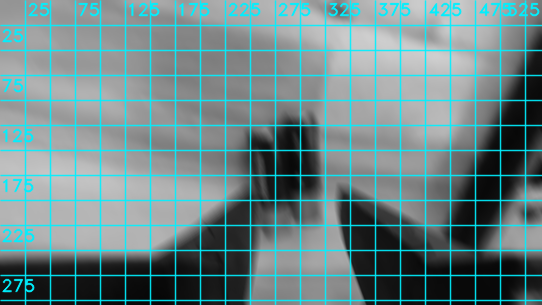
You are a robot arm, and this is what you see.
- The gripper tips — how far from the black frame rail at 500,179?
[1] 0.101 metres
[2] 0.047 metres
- [1] 0.101 metres
